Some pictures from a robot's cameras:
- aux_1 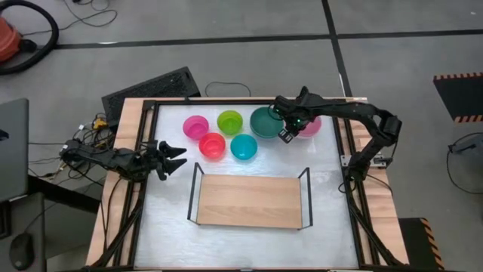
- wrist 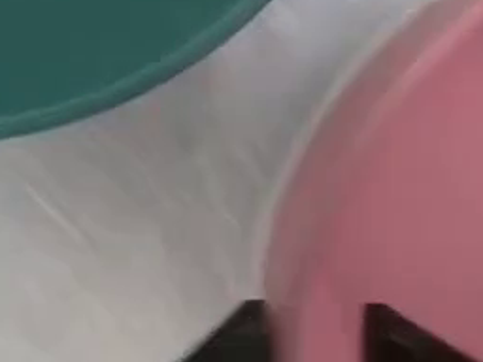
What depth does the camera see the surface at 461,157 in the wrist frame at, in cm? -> around 15.3 centimetres
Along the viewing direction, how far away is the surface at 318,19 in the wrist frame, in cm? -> around 19.3 centimetres
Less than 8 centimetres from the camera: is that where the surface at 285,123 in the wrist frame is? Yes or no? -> no
